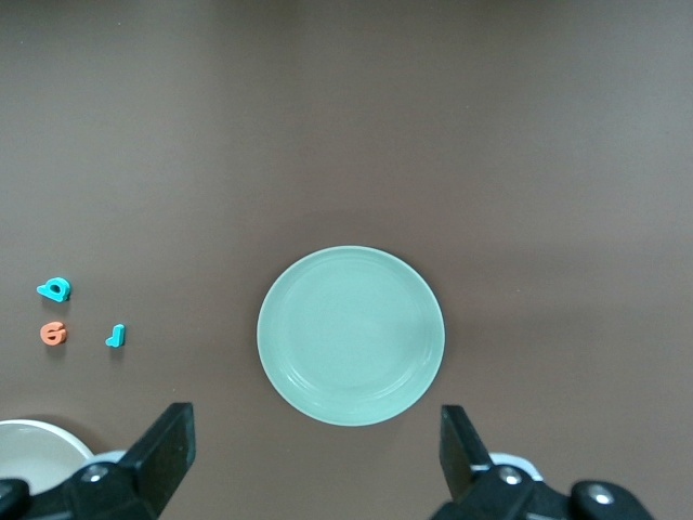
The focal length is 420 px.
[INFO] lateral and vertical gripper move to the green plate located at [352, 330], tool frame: 17 mm right / 51 mm down
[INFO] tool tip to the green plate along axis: 295 mm
